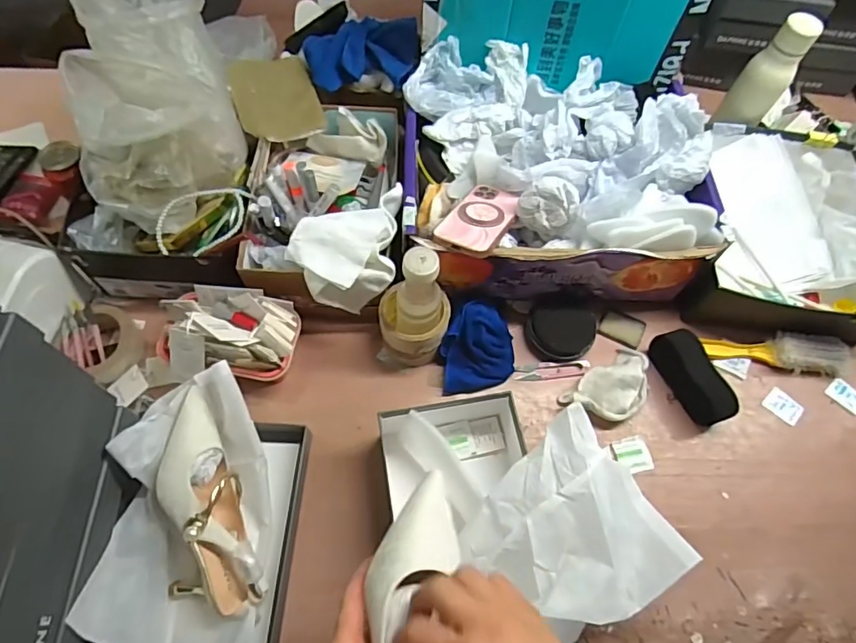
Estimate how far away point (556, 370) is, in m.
0.70
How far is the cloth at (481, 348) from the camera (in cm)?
69.0
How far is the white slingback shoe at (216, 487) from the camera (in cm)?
57.4
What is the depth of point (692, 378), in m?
0.67
